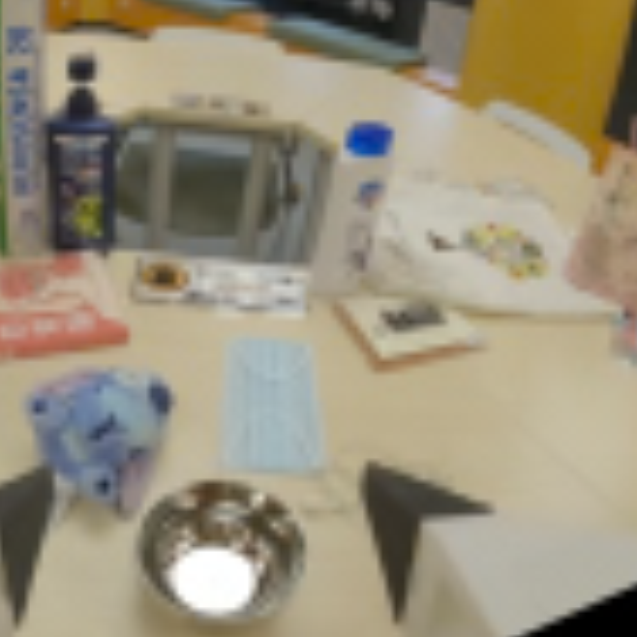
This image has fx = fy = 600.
camera depth of the flat red-and-white printed booklet	55 cm
true distance the point at (565, 484) to the crumpled blue-and-white packet at pixel (98, 430)	43 cm
light blue rectangular face mask (x, y)	(274, 409)
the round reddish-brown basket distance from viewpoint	round reddish-brown basket not visible
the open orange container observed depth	open orange container not visible
blue cap pixel	(369, 138)
